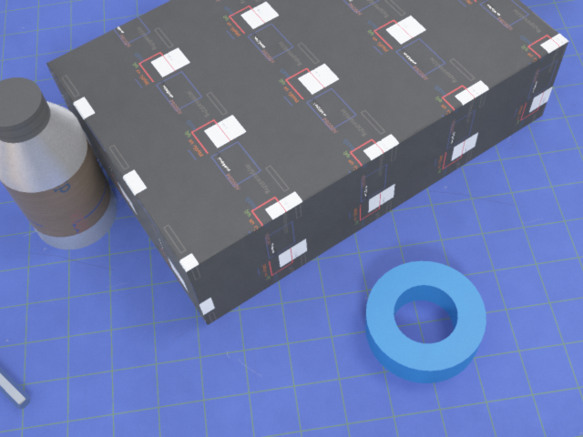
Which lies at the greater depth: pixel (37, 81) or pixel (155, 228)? pixel (37, 81)
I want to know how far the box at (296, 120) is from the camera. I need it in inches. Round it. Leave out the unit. 16
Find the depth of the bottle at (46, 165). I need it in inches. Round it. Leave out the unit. 15
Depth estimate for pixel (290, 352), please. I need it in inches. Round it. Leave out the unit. 16
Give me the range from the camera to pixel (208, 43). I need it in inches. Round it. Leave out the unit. 17
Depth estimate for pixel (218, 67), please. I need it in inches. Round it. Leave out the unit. 16
